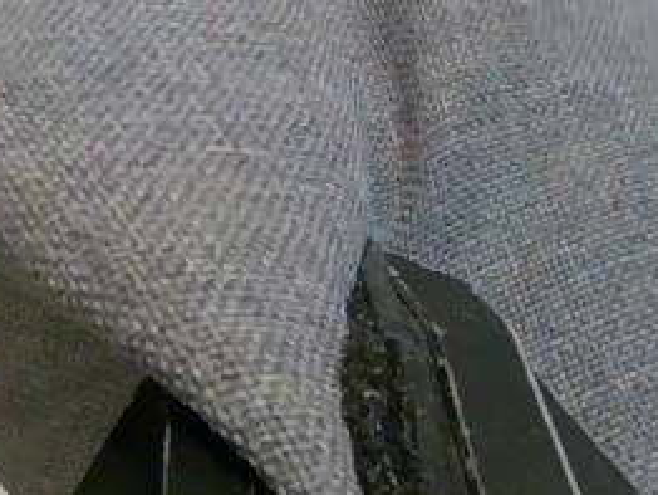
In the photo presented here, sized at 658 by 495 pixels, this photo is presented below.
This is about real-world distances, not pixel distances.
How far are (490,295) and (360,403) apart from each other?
0.04 m

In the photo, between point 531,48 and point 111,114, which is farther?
point 531,48

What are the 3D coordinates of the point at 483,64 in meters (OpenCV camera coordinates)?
(0.018, -0.022, 0.123)

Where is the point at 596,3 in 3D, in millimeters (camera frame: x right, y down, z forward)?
(34, -31, 132)

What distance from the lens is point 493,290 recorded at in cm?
10.7

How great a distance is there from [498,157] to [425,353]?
0.04m

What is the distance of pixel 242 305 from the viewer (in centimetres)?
7.2

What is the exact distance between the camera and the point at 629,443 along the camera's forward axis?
0.10 metres

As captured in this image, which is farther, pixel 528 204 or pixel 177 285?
pixel 528 204

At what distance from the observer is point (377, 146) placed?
4.48 inches

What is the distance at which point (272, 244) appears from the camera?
7.7cm

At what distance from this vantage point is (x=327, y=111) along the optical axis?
9.5 cm

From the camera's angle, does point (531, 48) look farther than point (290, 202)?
Yes

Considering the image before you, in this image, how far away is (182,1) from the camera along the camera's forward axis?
103 mm

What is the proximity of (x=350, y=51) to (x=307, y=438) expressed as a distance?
5.9cm

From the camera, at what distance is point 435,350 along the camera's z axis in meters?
0.08

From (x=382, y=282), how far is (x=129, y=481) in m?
0.03

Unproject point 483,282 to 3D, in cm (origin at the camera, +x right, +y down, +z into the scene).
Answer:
(1.6, 0.4, 10.8)

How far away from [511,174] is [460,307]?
37 mm

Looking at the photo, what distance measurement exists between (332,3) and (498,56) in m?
0.02

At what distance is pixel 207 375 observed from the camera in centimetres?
6.9
